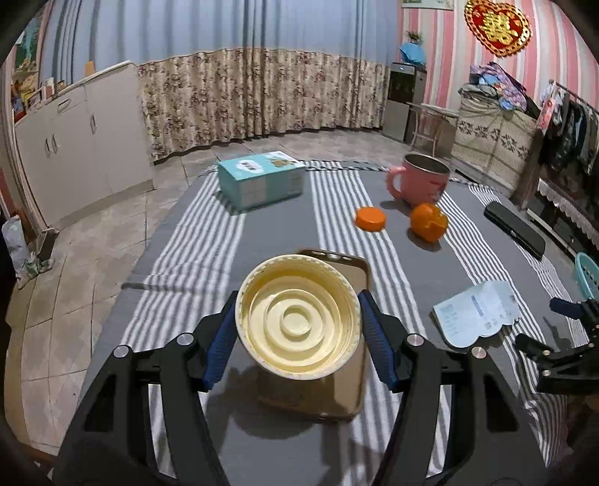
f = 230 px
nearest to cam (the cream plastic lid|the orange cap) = cream plastic lid
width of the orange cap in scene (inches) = 1.6
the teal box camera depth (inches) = 11.1
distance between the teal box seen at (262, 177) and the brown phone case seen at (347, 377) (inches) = 9.4
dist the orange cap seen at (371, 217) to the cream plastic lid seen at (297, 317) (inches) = 7.9
